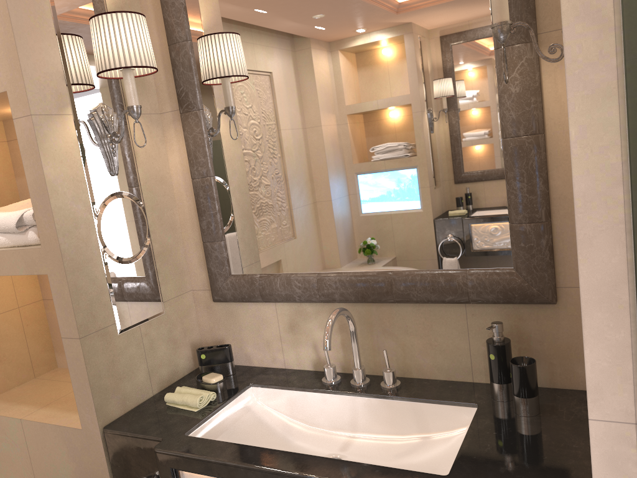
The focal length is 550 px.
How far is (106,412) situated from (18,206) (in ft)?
2.47

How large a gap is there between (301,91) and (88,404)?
113 centimetres

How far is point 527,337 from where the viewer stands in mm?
1504

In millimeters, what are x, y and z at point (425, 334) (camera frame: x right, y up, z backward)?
(319, -284, -1639)

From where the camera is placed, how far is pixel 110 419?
1.68m

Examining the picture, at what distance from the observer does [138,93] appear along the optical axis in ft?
6.05

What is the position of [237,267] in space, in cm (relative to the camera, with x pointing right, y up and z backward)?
(-28, -10, -189)

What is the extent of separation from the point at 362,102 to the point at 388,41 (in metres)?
0.18

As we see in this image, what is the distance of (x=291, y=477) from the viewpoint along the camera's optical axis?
128 cm

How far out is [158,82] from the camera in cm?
190

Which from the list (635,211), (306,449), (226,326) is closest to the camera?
(306,449)

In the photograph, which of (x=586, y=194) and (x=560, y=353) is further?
(x=560, y=353)

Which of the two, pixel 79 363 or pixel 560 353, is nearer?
pixel 560 353

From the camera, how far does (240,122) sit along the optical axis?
69.4 inches

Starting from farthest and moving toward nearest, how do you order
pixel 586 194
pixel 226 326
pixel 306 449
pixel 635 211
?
pixel 635 211 > pixel 226 326 > pixel 306 449 > pixel 586 194

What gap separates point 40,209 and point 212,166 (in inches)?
21.3

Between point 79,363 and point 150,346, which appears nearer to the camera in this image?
point 79,363

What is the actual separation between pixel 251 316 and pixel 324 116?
29.2 inches

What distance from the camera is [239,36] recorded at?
1.70 metres

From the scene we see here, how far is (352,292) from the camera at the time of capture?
5.51 ft

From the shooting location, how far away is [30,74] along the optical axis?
4.92 ft

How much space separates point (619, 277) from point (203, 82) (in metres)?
1.45

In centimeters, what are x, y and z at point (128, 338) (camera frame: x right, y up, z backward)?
(-60, -32, -176)
